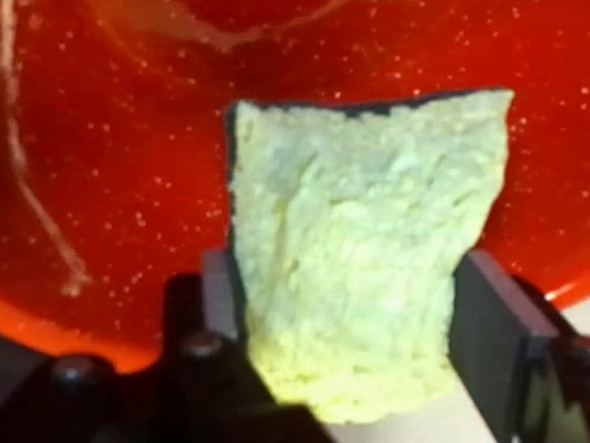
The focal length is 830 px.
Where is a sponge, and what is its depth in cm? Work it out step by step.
Pixel: (364, 182)
Endpoints: (370, 105), (373, 420)
Size in pixels = sqrt((373 - 370)^2 + (420 - 105)^2) = 315 px
Physical size ≈ 6.3 cm
Depth = focal length * physical size / size in pixels = 830 * 6.3 / 315 = 16.6 cm
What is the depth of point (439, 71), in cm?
18.3
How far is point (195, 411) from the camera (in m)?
0.111
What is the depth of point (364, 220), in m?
0.156
